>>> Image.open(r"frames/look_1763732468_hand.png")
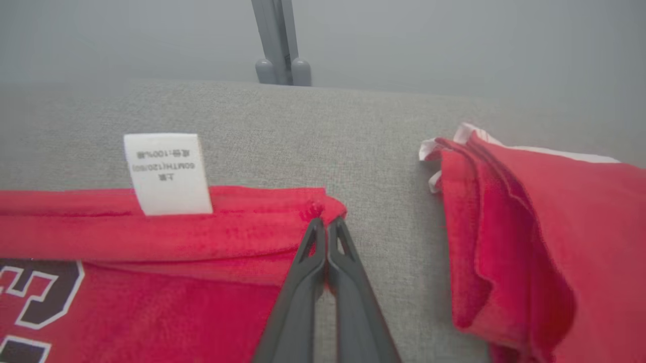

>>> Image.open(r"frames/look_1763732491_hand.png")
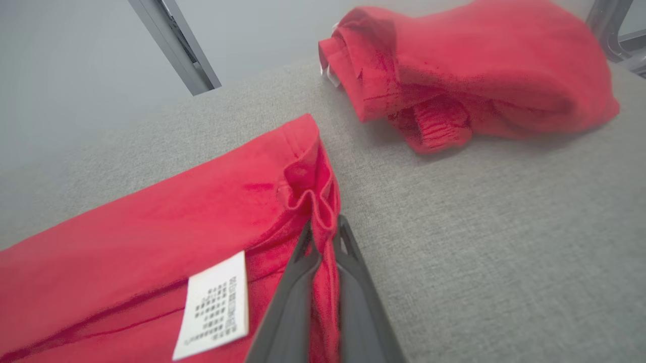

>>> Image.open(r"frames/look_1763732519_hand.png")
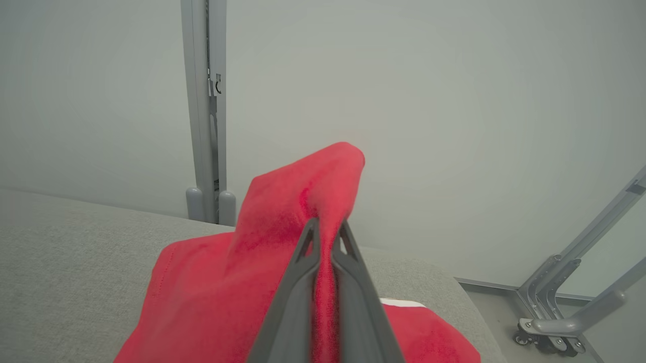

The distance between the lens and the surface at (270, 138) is 45 centimeters.
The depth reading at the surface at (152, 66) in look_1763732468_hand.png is 55 centimeters.
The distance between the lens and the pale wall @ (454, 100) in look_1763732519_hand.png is 43 centimeters.
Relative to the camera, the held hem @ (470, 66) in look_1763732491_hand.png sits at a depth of 11 centimeters.
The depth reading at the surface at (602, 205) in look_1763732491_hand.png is 10 centimeters.
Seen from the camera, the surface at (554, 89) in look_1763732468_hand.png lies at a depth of 42 centimeters.
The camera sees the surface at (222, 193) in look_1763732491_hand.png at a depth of 14 centimeters.
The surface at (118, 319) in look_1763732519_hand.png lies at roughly 21 centimeters from the camera.
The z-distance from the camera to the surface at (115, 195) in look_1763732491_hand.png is 19 centimeters.
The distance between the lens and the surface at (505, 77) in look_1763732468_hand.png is 43 centimeters.
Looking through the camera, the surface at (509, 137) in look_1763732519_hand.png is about 48 centimeters away.
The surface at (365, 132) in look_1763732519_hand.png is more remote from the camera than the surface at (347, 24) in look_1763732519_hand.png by 9 centimeters.
